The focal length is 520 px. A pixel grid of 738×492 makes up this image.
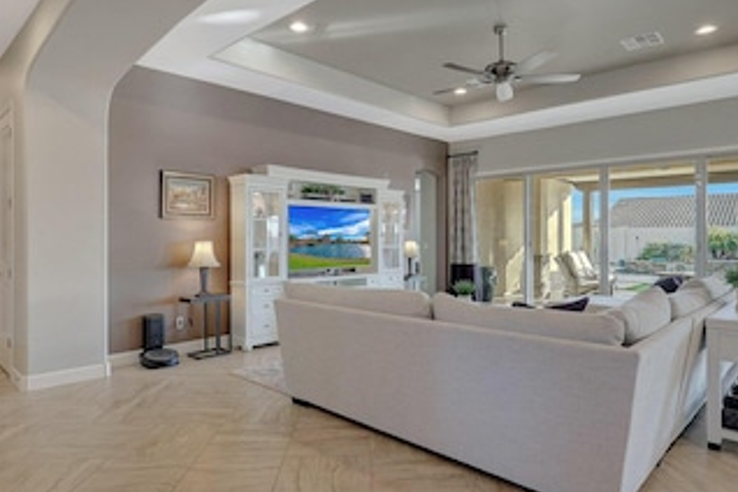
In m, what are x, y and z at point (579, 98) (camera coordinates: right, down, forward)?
(2.45, -1.71, 6.02)

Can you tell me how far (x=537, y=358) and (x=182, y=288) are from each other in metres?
4.01

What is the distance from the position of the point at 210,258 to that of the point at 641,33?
453cm

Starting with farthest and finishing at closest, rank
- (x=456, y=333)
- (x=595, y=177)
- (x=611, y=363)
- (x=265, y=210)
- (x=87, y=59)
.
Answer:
(x=595, y=177)
(x=265, y=210)
(x=87, y=59)
(x=456, y=333)
(x=611, y=363)

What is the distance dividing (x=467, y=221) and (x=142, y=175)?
4.72 meters

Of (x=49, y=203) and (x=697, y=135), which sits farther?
(x=697, y=135)

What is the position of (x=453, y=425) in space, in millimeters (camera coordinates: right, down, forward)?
(428, 904, 2587)

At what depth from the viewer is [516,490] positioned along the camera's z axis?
2.37 metres

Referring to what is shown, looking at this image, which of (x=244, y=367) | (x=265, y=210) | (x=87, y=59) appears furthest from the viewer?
(x=265, y=210)

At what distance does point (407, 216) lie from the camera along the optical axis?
25.4 ft

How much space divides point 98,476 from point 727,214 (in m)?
6.58

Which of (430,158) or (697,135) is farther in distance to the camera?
(430,158)

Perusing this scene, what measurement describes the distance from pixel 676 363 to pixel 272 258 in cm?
401

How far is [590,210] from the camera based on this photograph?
691cm

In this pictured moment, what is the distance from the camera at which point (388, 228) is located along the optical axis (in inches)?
273

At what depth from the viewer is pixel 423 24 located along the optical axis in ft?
15.0

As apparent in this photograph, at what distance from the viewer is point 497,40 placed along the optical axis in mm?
4933

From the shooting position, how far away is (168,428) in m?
3.18

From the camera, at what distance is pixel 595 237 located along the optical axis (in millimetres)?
6840

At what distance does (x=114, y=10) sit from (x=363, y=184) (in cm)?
374

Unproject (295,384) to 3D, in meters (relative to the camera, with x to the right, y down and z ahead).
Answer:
(-0.50, 0.95, 3.56)

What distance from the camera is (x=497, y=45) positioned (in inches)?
199
